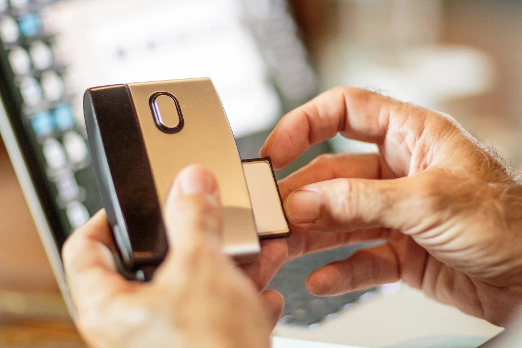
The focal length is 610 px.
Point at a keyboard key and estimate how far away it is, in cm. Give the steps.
Location: (75, 147)
Opposite edges: (69, 131), (81, 162)
Apparent size = √((81 − 69)² + (162 − 131)²) = 33 px
True size ≈ 1.7 cm
Distance = focal length × true size / apparent size = 610 × 1.7 / 33 = 31.4 cm
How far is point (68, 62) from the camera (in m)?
0.325
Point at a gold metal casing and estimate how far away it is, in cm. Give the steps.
Location: (200, 149)
Opposite edges: (158, 82), (257, 257)
Apparent size = √((257 − 158)² + (257 − 82)²) = 201 px
True size ≈ 7.7 cm
Distance = focal length × true size / apparent size = 610 × 7.7 / 201 = 23.4 cm
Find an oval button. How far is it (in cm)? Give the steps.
Location: (166, 112)
Opposite edges: (158, 92), (175, 132)
Apparent size = √((175 − 158)² + (132 − 92)²) = 43 px
True size ≈ 1.7 cm
Distance = focal length × true size / apparent size = 610 × 1.7 / 43 = 24.1 cm
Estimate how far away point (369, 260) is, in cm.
31.1
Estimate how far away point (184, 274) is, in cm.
18.1
